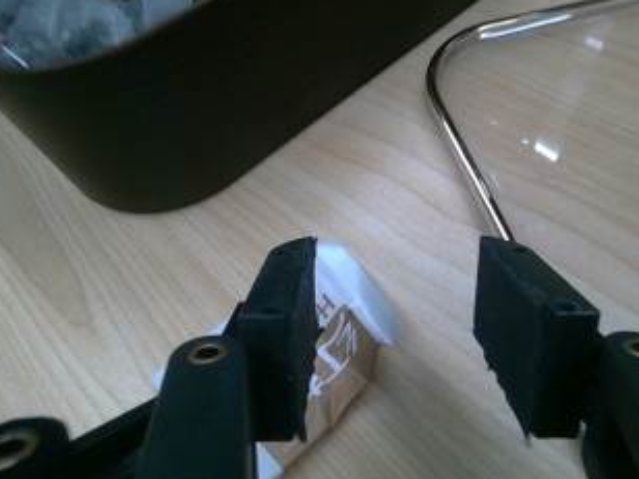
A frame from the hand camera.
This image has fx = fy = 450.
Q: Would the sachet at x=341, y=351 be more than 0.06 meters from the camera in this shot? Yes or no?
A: yes
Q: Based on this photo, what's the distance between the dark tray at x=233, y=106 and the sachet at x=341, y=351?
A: 0.085 meters
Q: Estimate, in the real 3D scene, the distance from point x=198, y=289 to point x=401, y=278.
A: 0.066 meters
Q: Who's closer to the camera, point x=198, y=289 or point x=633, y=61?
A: point x=198, y=289
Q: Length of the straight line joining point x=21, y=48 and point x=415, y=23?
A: 0.142 meters
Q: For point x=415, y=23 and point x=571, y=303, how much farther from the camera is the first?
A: 0.123 meters
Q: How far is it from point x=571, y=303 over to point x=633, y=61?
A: 0.167 meters
